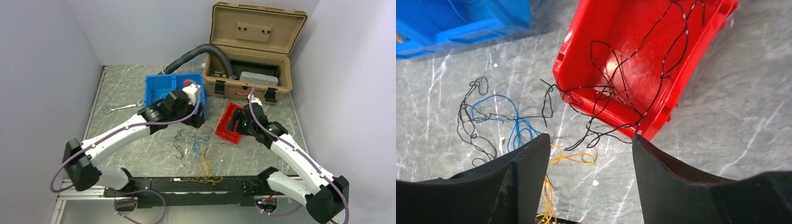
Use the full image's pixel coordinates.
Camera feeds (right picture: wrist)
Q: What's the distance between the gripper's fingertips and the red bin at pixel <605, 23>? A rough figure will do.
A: ~0.15 metres
